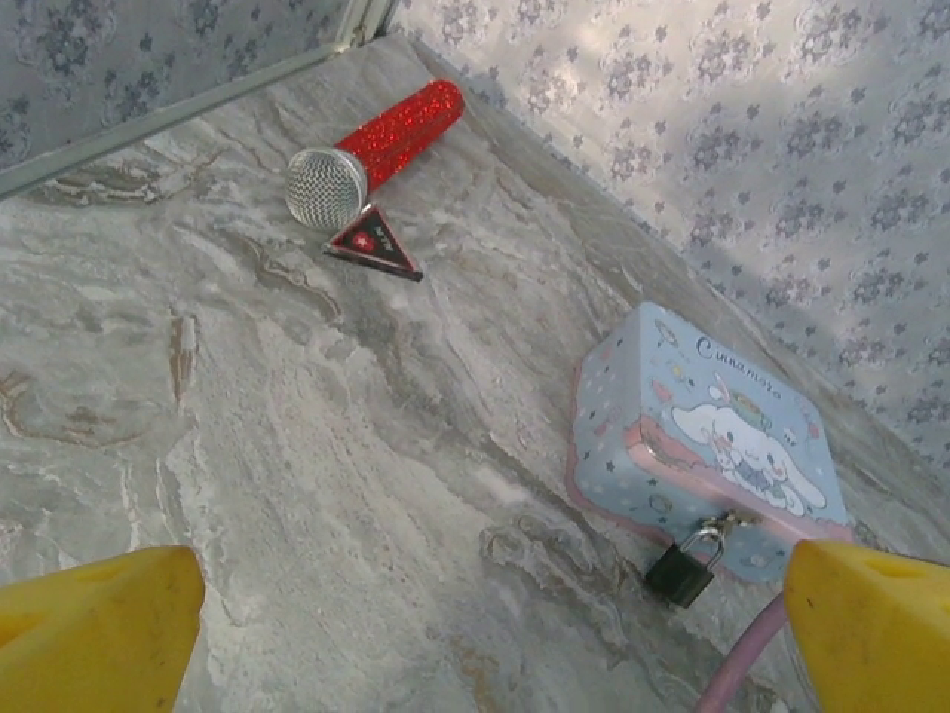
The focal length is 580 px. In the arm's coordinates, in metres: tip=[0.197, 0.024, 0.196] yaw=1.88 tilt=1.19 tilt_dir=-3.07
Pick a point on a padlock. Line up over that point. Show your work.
Padlock: at (677, 578)
Spot straight below the gripper: below the image
Gap right in the image ≈ 0.230 m
Gap up in the image ≈ 0.087 m
Image right, in the arm's axes = (cos(yaw), sin(yaw)) = (cos(1.88), sin(1.88)) = (-0.304, 0.953)
Image up, in the arm's axes = (-sin(yaw), cos(yaw)) = (-0.953, -0.304)
Move = gap right · image right + gap up · image up = 0.230 · (-0.304, 0.953) + 0.087 · (-0.953, -0.304) = (-0.153, 0.193) m
Target = tip + move = (0.197, 0.024) + (-0.153, 0.193) = (0.044, 0.217) m
Distance to move = √((-0.153)² + 0.193²) = 0.246 m
Lined up before the move (within 0.02 m)? 0.246 ≥ 0.02, so no
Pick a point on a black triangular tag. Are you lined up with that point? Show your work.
Black triangular tag: at (367, 244)
Spot straight below the gripper: below the image
Gap right in the image ≈ 0.010 m
Gap up in the image ≈ 0.272 m
Image right, in the arm's axes = (cos(yaw), sin(yaw)) = (cos(1.88), sin(1.88)) = (-0.304, 0.953)
Image up, in the arm's axes = (-sin(yaw), cos(yaw)) = (-0.953, -0.304)
Move = gap right · image right + gap up · image up = 0.010 · (-0.304, 0.953) + 0.272 · (-0.953, -0.304) = (-0.262, -0.073) m
Target = tip + move = (0.197, 0.024) + (-0.262, -0.073) = (-0.065, -0.049) m
Distance to move = √((-0.262)² + (-0.073)²) = 0.272 m
Lined up (within 0.02 m)? 0.272 ≥ 0.02, so no
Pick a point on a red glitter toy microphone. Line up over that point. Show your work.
Red glitter toy microphone: at (331, 181)
Spot straight below the gripper: below the image
Gap right in the image ≈ -0.026 m
Gap up in the image ≈ 0.269 m
Image right, in the arm's axes = (cos(yaw), sin(yaw)) = (cos(1.88), sin(1.88)) = (-0.304, 0.953)
Image up, in the arm's axes = (-sin(yaw), cos(yaw)) = (-0.953, -0.304)
Move = gap right · image right + gap up · image up = -0.026 · (-0.304, 0.953) + 0.269 · (-0.953, -0.304) = (-0.248, -0.107) m
Target = tip + move = (0.197, 0.024) + (-0.248, -0.107) = (-0.051, -0.083) m
Distance to move = √((-0.248)² + (-0.107)²) = 0.270 m
Lined up before the move (within 0.02 m)? 0.270 ≥ 0.02, so no
